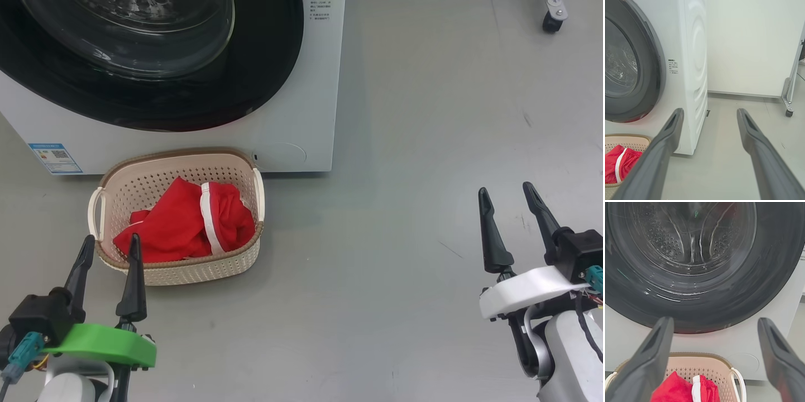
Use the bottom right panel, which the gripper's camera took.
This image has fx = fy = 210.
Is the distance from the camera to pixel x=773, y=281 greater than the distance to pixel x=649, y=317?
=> no
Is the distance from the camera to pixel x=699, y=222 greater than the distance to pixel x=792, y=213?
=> yes
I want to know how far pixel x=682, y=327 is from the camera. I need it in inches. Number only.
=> 18.8
